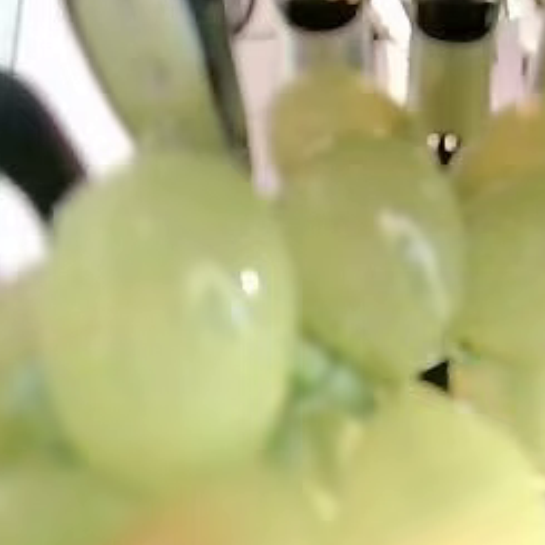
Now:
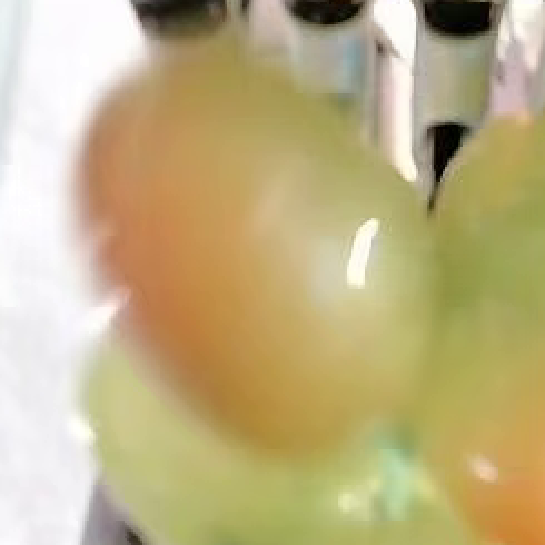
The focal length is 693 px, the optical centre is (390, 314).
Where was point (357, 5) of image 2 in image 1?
on the gripper
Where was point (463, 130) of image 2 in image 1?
on the gripper
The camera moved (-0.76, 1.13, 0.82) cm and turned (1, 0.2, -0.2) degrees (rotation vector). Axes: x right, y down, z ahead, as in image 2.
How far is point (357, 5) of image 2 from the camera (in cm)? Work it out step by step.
Match in image 1: it moves with the camera, so can't triangulate
Estimated depth ≈ 13.6 cm
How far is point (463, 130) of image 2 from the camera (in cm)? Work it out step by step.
Match in image 1: it moves with the camera, so can't triangulate
Estimated depth ≈ 15.6 cm
